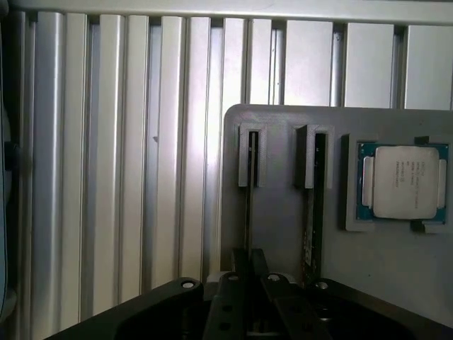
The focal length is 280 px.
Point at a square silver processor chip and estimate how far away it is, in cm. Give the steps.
Position in the image: (406, 170)
Endpoints: (404, 219), (407, 146)
Span in the image = sqrt((407 - 404)^2 + (219 - 146)^2) = 73 px
Actual span: about 4.2 cm
Depth = focal length * actual span / span in the image = 280 * 4.2 / 73 = 16.1 cm
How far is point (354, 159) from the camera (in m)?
0.161
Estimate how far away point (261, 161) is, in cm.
15.0
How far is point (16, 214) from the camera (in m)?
0.180
